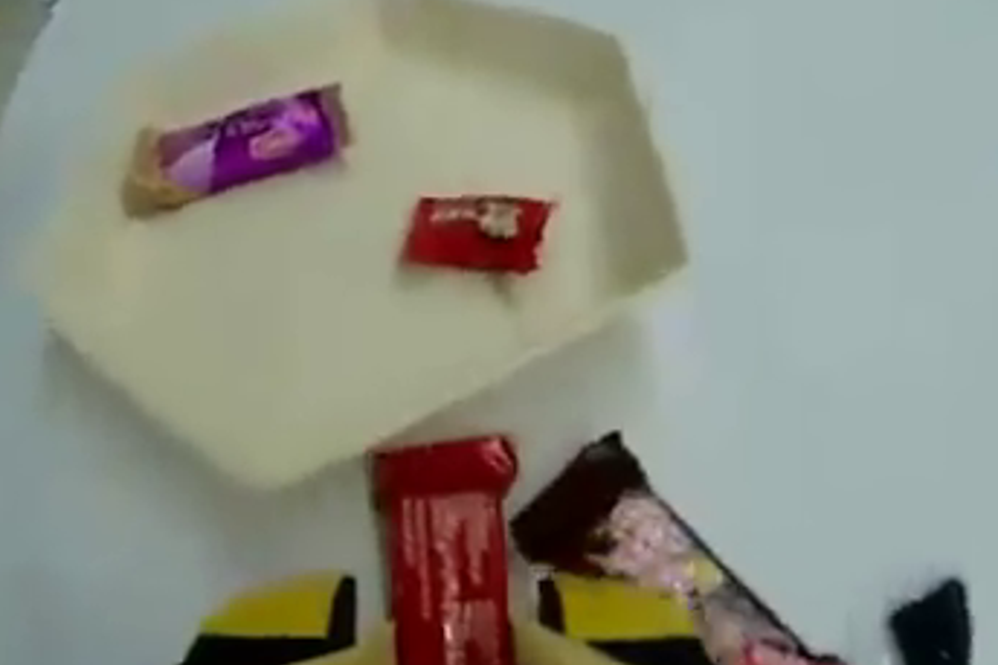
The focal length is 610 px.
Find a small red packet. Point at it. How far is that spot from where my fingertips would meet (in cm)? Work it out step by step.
Where the fingertips would meet: pixel (497, 556), depth ≈ 12.8 cm
Small red packet: pixel (483, 230), depth ≈ 17.7 cm
Forward = object depth - fingertip depth = 17.7 - 12.8 = 4.9 cm
Right of the fingertips ≈ -0.1 cm
Down from the fingertips ≈ -7.8 cm
Total distance = √(forward² + right² + down²) = √(4.9² + (-0.1)² + (-7.8)²) = 9.2 cm
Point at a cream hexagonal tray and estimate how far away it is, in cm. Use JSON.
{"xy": [259, 317], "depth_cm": 18.1}
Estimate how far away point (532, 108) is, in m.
0.226
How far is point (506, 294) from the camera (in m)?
0.177
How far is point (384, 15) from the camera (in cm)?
25.0
